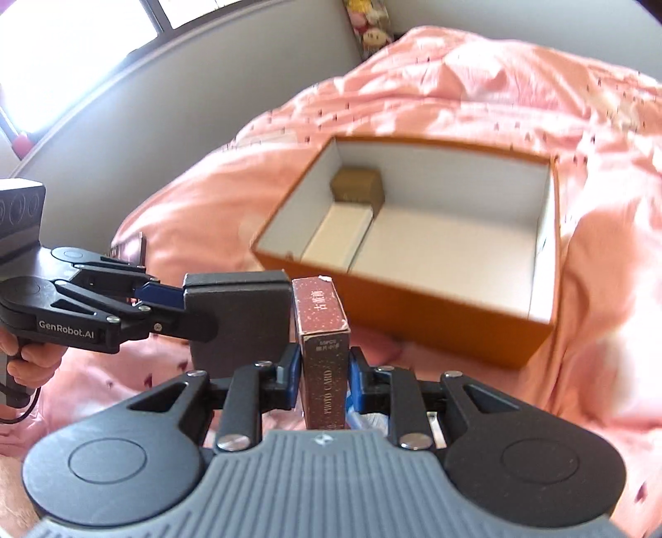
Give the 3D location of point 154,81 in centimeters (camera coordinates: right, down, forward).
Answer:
(-76.5, -88.7, 102.8)

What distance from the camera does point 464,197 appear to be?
0.390 m

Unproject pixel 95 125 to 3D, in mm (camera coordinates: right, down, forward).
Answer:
(-974, -652, 924)

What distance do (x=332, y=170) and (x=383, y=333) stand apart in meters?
0.241

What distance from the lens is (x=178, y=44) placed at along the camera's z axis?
1.006 m

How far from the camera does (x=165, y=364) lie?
298mm

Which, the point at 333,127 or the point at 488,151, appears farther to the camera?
the point at 333,127

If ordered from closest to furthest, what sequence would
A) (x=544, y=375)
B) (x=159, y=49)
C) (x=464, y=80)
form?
1. (x=544, y=375)
2. (x=464, y=80)
3. (x=159, y=49)

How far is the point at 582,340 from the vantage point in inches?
8.16

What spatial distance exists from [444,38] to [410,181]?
0.852 m

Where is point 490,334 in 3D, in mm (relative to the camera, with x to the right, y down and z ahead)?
(142, 48, 237)

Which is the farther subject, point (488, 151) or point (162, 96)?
point (162, 96)

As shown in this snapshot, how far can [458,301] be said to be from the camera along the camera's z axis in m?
0.220

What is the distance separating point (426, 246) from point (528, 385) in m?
0.221

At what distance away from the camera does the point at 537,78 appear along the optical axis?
1.417ft

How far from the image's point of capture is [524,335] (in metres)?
0.212

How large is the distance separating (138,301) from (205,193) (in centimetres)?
29.9

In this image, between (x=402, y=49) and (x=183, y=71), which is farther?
(x=183, y=71)

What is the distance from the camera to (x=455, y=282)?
35.3 cm

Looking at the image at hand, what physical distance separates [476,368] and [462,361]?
17 mm

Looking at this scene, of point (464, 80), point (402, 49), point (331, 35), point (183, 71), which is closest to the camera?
point (464, 80)

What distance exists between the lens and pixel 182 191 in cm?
41.9

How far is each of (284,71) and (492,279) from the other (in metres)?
1.708
